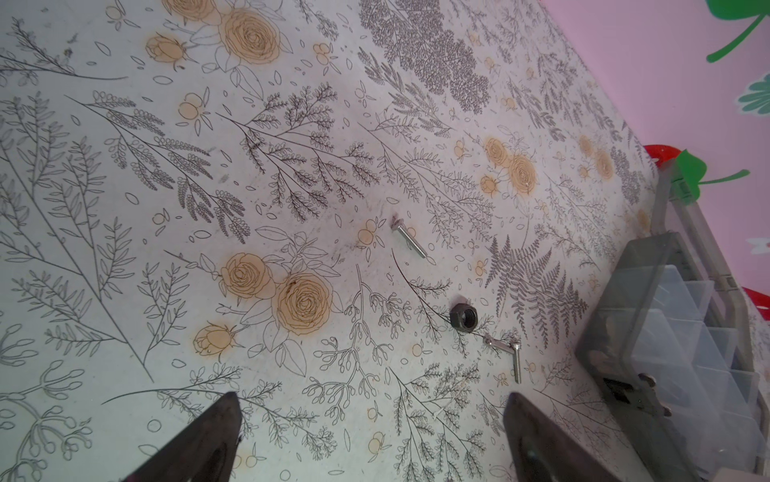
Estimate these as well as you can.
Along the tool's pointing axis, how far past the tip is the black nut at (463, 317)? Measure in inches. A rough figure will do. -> 5 in from the fingertips.
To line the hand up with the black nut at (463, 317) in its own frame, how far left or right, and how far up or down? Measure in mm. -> In the tool frame, pointing the fingers straight at the black nut at (463, 317) calls for a shift of 76 mm to the right and 68 mm down.
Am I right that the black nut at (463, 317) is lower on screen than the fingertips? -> No.
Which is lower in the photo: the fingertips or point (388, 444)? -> Point (388, 444) is lower in the photo.
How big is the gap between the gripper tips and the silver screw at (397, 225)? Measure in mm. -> The gap is 139 mm.
